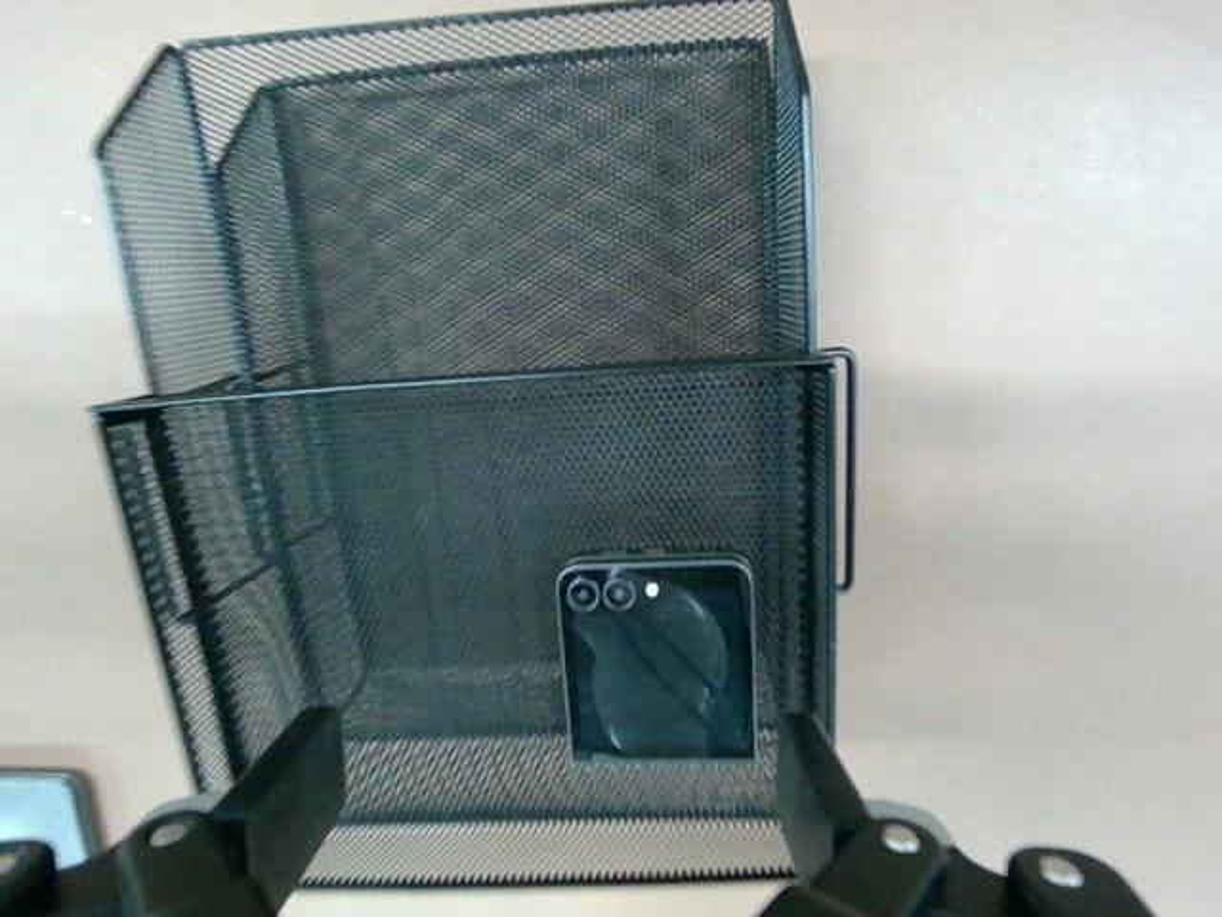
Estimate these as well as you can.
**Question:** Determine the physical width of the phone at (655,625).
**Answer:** 0.070 metres

